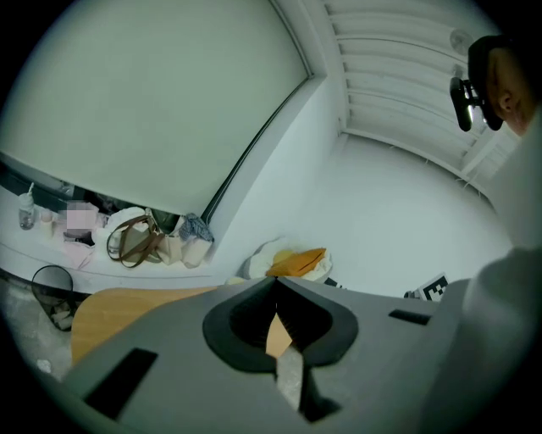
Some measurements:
If I'm looking through this camera, how far away is the spot at pixel column 352, row 170? Round it. Reply in plain English. About 153 centimetres from the camera.
Please estimate how far the spot at pixel column 290, row 121 lies from the spot at pixel column 352, row 170. Round it. Reply in plain English. Just about 115 centimetres.
Guess how far the spot at pixel column 315, row 215 is from the lens. Round it. Reply in plain English. Its depth is about 161 centimetres.
